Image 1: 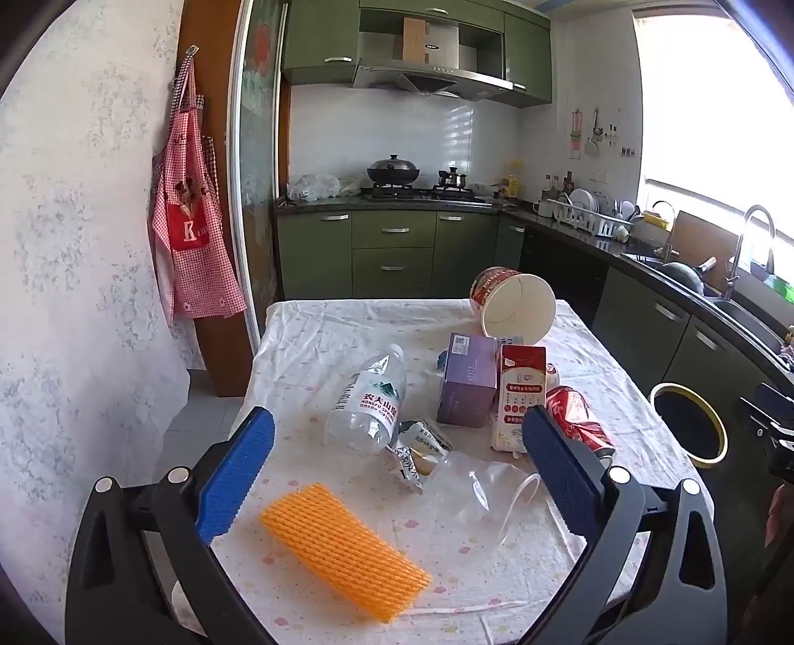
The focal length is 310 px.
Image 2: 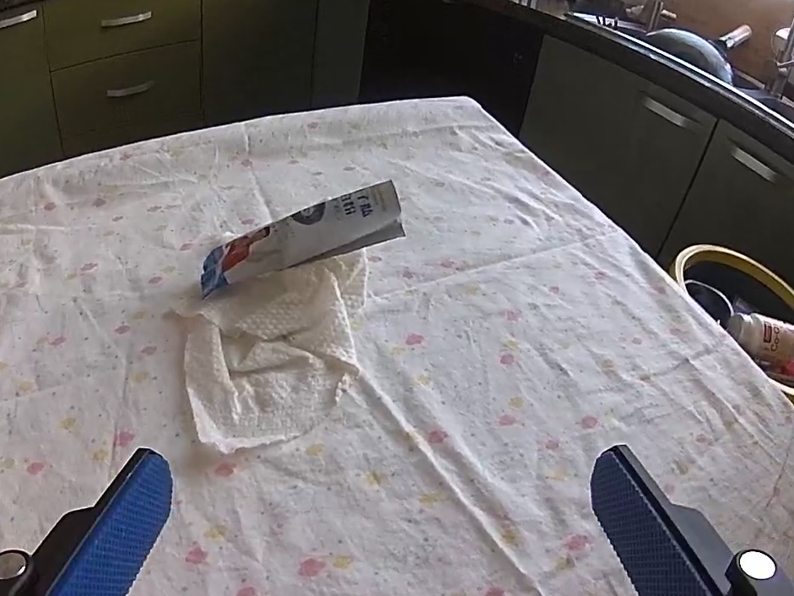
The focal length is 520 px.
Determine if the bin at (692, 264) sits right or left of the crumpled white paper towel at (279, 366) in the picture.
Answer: Right
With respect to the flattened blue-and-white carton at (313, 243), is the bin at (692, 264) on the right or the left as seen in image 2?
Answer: Right
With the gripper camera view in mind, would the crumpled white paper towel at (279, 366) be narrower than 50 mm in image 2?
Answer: No
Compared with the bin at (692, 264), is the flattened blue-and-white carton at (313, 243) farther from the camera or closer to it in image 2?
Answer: Closer
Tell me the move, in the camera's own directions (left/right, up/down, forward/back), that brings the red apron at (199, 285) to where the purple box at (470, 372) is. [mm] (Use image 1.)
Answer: Right: 761 mm, down: 194 mm and back: 608 mm
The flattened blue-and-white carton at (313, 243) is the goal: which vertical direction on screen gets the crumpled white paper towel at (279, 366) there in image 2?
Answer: Up
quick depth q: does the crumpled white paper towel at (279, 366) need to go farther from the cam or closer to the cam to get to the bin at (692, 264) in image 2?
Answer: Farther
